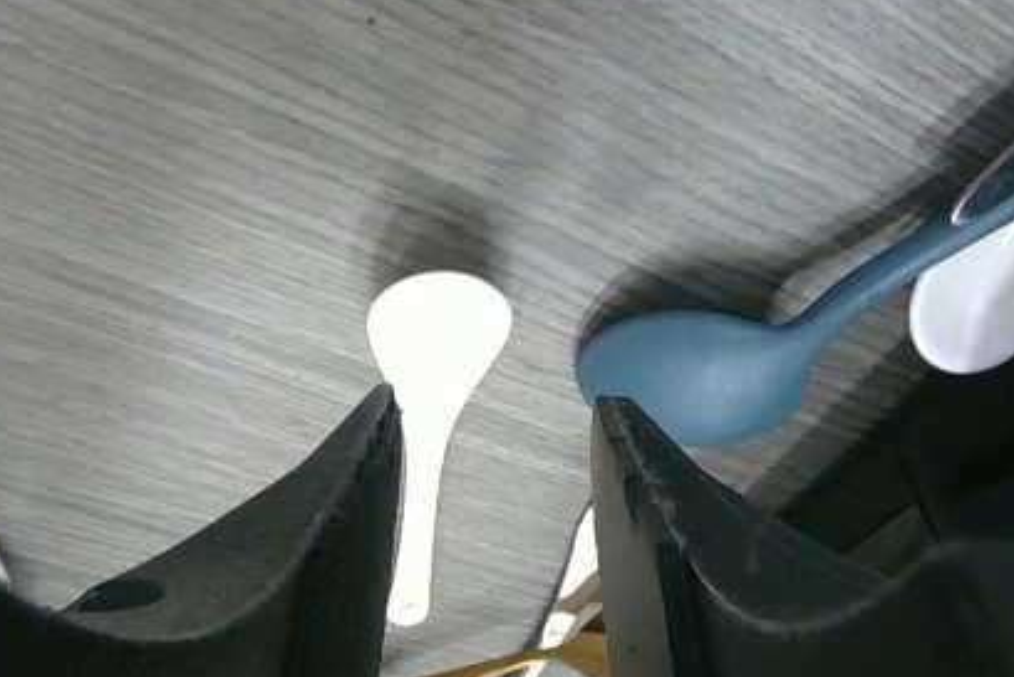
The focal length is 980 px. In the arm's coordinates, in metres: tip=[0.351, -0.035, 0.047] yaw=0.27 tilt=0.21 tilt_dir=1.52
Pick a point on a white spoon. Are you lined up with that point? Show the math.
White spoon: pixel (442, 323)
Spot straight below the gripper: (495, 310)
Offset right in the image: about -0.009 m
Offset up in the image: about -0.002 m
Image right, in the arm's axes = (cos(yaw), sin(yaw)) = (cos(0.27), sin(0.27)) = (0.964, 0.267)
Image up, in the arm's axes = (-sin(yaw), cos(yaw)) = (-0.267, 0.964)
Move = offset right * image right + offset up * image up = -0.009 * (0.964, 0.267) + (-0.002) * (-0.267, 0.964) = (-0.008, -0.004) m
Goal = tip + move = (0.351, -0.035) + (-0.008, -0.004) = (0.343, -0.039) m
Distance to move = sqrt((-0.008)^2 + (-0.004)^2) = 0.009 m
Lined up (within 0.02 m)? 0.009 < 0.02, so yes
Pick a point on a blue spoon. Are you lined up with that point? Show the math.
Blue spoon: pixel (717, 378)
Spot straight below the gripper: (495, 310)
Offset right in the image: about 0.039 m
Offset up in the image: about -0.015 m
Image right, in the arm's axes = (cos(yaw), sin(yaw)) = (cos(0.27), sin(0.27)) = (0.964, 0.267)
Image up, in the arm's axes = (-sin(yaw), cos(yaw)) = (-0.267, 0.964)
Move = offset right * image right + offset up * image up = 0.039 * (0.964, 0.267) + (-0.015) * (-0.267, 0.964) = (0.042, -0.004) m
Goal = tip + move = (0.351, -0.035) + (0.042, -0.004) = (0.393, -0.039) m
Distance to move = sqrt(0.042^2 + (-0.004)^2) = 0.042 m
Lined up (within 0.02 m)? 0.042 >= 0.02, so no
